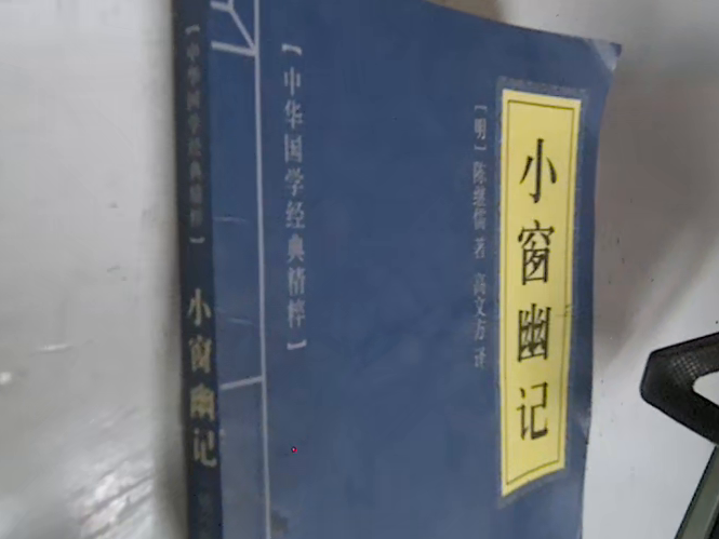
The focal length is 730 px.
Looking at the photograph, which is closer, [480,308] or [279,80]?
[279,80]

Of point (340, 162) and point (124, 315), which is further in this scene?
point (340, 162)

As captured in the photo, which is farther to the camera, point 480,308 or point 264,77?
point 480,308

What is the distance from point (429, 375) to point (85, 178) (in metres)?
0.08

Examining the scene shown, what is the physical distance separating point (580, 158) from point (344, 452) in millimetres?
110

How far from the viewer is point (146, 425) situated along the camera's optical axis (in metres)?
0.11

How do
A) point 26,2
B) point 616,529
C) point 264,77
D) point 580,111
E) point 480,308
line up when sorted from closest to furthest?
point 26,2 → point 264,77 → point 480,308 → point 580,111 → point 616,529

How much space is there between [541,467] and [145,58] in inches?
5.57

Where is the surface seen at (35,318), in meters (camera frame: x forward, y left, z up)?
(0.094, 0.044, -0.006)

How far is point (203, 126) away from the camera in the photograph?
4.31 inches

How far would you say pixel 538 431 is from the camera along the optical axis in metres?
0.19

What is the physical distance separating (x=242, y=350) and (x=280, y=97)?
3.9cm

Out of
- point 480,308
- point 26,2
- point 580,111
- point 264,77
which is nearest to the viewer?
point 26,2

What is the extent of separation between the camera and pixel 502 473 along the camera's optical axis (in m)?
0.18

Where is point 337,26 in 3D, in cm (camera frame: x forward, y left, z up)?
(12.9, 0.4, 4.0)

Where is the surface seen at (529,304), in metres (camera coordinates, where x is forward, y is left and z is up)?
(0.187, -0.042, -0.008)

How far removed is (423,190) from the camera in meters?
0.15

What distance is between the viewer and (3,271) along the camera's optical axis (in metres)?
0.09

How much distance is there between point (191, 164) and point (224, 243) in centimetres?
1.2

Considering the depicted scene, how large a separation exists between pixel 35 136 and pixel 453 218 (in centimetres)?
9.1

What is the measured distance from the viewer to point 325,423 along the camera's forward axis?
0.429 ft

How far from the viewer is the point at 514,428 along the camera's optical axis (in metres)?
0.18

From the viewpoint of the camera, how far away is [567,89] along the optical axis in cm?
19.5
